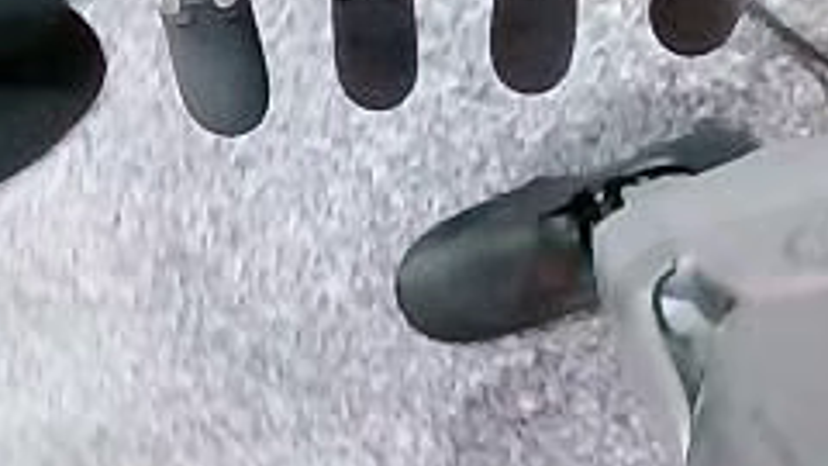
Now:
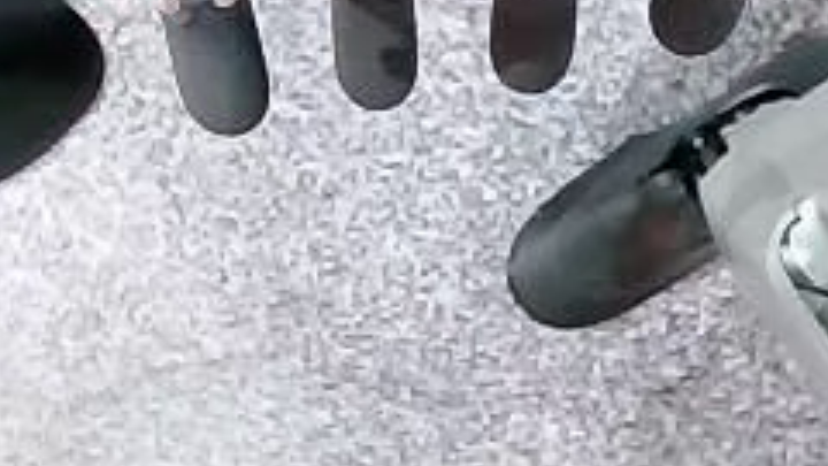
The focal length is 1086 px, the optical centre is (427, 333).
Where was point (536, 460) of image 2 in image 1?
[383, 463]
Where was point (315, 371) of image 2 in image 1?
[188, 333]
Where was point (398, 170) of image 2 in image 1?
[314, 157]
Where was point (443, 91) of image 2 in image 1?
hidden
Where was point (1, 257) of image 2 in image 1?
out of view
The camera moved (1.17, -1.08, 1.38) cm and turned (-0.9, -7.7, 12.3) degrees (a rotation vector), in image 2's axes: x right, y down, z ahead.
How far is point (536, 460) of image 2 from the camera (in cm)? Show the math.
In image 1: (383, 463)
Lens distortion: small
Corrected for the turn = (383, 463) rotated by (0.9, 7.7, -12.3) degrees = (555, 437)
Disparity in y = 437 - 460 = -23 px
Pixels from centre = 437 - 333 = 104 px
Depth = (focal length * move down - pixels from centre * move ahead) / disparity = (1086 * (-1.08) - 104 * 1.38) / (-23) = (-1172.88 - 143.52) / (-23) = -1316.4 / (-23) = 57.2 cm
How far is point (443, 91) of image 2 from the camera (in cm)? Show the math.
In image 1: hidden, so can't triangulate
Depth by eye ≈ 54.9 cm
